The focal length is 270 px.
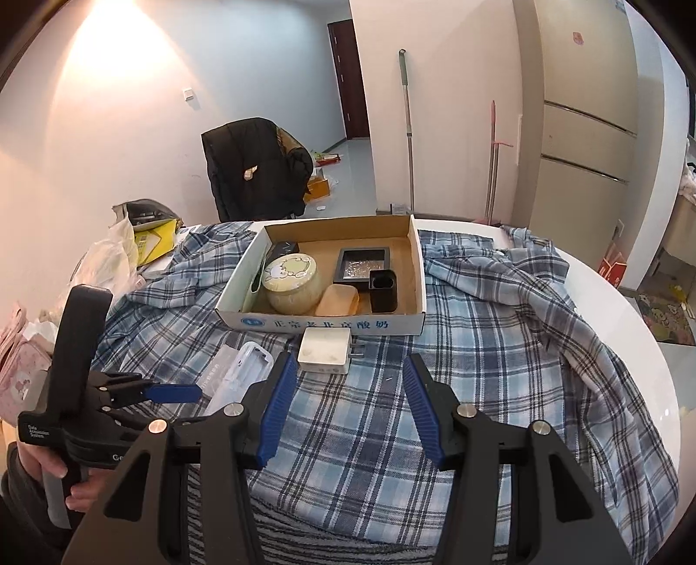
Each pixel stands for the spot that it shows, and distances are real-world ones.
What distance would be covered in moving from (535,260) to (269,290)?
0.343 m

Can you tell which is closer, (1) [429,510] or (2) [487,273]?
(1) [429,510]

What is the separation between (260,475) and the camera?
0.186 m

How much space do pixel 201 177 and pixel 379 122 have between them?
1.377 meters

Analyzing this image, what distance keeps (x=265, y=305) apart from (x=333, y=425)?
7.14 inches

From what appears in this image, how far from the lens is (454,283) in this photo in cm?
32.1

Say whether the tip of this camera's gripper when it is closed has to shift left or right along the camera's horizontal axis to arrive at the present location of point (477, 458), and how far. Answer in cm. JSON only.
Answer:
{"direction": "right", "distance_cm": 3.3}

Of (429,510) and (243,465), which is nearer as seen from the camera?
(243,465)

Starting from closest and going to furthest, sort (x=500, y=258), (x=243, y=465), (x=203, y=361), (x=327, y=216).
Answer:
1. (x=243, y=465)
2. (x=203, y=361)
3. (x=500, y=258)
4. (x=327, y=216)

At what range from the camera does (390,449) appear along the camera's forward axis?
0.195m

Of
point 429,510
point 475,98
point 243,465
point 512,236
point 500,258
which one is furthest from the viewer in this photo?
point 475,98

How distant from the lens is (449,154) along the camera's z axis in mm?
1374

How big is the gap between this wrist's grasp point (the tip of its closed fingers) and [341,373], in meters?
0.138

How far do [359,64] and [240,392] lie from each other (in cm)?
447.8

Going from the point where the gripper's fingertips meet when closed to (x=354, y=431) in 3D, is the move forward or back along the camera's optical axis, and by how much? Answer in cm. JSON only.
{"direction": "forward", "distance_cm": 8.4}

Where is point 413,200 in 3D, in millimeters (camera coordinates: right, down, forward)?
(444, -594, 1667)

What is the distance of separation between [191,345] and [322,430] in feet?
0.668

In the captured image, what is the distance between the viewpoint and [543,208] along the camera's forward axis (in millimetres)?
953

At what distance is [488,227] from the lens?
0.413 metres

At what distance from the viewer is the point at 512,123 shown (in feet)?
3.526

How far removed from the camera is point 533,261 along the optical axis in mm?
295

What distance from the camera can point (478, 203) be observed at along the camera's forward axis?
149.6 centimetres

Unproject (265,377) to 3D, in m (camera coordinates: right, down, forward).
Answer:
(-0.084, 0.090, 0.259)

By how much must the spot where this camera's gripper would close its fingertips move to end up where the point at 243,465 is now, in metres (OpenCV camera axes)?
(-0.031, 0.014, -0.068)

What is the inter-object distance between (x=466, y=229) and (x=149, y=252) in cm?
63.8

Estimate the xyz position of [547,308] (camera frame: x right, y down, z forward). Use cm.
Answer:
(21.0, 1.9, 22.2)

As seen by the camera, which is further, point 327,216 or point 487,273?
point 327,216
